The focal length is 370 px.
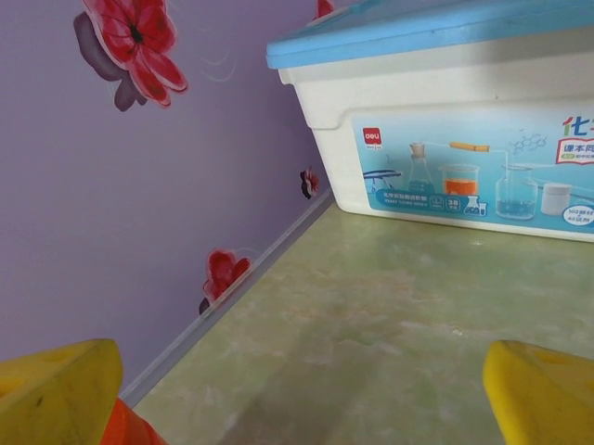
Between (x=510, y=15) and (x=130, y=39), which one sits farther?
(x=130, y=39)

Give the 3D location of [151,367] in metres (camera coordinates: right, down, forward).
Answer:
(-0.140, 0.140, 0.349)

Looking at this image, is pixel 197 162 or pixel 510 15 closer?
pixel 510 15

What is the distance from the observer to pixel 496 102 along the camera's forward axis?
240 millimetres

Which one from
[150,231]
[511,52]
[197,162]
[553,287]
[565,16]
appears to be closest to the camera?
[565,16]

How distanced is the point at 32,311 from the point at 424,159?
32.7 cm

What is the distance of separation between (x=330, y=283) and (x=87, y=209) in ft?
0.683

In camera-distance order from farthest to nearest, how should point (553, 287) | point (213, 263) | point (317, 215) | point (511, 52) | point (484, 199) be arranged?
1. point (317, 215)
2. point (213, 263)
3. point (484, 199)
4. point (553, 287)
5. point (511, 52)

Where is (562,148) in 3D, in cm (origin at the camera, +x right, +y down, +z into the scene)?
(17.5, -4.8, 23.8)

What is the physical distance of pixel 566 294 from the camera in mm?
247

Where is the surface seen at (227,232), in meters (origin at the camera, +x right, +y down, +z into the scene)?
(-0.077, 0.011, 0.406)

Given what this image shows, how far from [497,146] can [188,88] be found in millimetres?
267

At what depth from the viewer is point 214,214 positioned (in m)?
0.388

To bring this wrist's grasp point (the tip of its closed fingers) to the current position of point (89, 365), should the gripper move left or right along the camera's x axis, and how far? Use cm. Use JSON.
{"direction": "left", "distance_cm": 4.8}

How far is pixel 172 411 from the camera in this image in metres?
0.253

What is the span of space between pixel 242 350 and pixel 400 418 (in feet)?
0.410

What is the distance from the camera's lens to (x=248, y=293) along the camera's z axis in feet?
1.095

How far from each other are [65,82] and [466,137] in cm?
29.6

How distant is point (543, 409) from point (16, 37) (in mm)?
327

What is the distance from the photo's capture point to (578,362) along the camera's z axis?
2.99 inches

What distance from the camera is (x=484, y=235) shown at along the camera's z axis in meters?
0.315

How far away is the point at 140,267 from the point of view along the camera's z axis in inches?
13.12

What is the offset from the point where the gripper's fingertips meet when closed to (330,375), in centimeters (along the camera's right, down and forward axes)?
(2.2, 7.3, 14.9)

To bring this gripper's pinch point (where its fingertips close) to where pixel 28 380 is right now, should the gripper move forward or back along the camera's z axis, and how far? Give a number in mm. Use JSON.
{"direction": "back", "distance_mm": 26}

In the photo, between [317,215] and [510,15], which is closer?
[510,15]

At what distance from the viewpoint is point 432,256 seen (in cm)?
31.0

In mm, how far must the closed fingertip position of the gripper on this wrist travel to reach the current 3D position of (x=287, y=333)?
197
